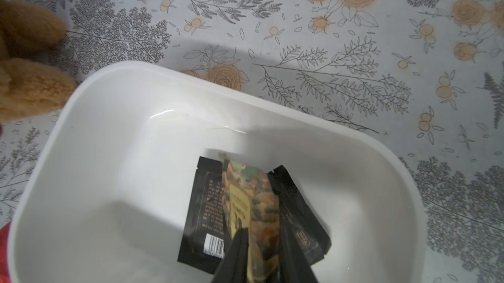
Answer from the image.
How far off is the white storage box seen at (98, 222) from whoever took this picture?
16.4 cm
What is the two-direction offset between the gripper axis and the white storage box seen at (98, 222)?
Left: 14.6 cm / down: 5.2 cm
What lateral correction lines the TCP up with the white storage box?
Left: 14.6 cm
